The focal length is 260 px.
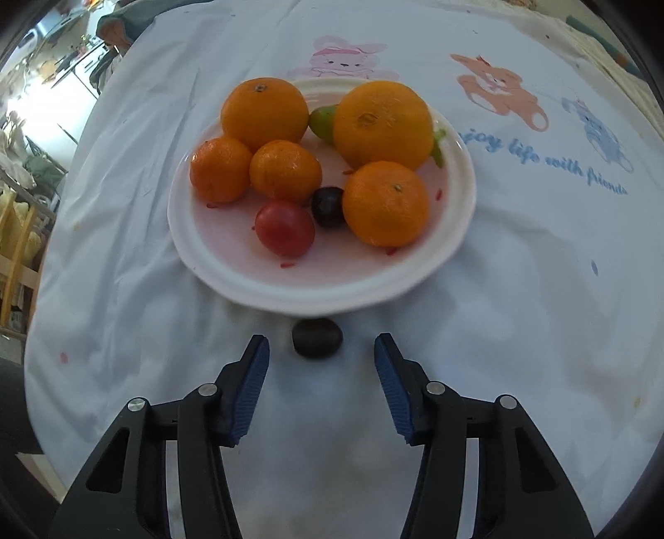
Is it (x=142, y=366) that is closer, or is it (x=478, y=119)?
(x=142, y=366)

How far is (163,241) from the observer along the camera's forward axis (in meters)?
0.150

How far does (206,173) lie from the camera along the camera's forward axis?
133mm

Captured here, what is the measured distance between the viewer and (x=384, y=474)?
0.303ft

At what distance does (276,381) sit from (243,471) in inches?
2.24

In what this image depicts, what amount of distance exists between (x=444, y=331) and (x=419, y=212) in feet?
0.194

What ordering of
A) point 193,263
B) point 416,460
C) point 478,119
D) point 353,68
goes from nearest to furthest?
1. point 416,460
2. point 193,263
3. point 478,119
4. point 353,68

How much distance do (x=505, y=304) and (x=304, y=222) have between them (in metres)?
0.116

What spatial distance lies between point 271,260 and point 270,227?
0.89 inches

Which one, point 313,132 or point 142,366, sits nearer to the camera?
point 142,366

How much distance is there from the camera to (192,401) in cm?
6.8

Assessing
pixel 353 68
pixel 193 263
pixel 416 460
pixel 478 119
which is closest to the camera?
pixel 416 460

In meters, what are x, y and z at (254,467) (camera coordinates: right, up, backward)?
(-0.035, -0.101, -0.103)

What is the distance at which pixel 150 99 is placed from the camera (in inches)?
8.88

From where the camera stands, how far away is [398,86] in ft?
0.367

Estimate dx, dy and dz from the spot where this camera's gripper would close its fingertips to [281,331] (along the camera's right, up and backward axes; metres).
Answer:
(-0.022, 0.008, -0.001)

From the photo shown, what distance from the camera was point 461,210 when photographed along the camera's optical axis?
119 mm

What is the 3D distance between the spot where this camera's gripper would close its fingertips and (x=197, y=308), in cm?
7.7

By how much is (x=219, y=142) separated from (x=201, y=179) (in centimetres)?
2.6

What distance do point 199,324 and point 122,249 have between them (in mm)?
97

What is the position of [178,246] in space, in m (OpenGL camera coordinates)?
(-0.081, 0.017, -0.128)

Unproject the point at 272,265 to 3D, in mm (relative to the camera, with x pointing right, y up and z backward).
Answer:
(-28, 6, -142)

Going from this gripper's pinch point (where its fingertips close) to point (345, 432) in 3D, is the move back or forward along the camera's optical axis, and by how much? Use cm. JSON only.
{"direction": "back", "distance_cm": 2.3}

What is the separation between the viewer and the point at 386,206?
11.2 cm

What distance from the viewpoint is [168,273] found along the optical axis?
0.143 metres

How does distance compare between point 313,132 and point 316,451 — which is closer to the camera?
point 316,451

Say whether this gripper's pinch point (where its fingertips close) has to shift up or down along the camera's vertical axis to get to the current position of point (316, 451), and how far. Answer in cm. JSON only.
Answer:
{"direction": "down", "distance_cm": 5.0}
